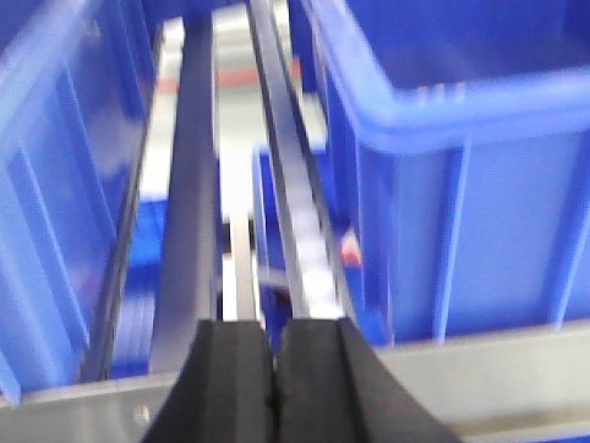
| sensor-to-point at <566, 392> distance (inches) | 14.9 |
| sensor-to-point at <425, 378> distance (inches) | 14.2 |
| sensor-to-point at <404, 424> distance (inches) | 3.3 |
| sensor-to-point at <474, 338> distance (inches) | 13.9 |
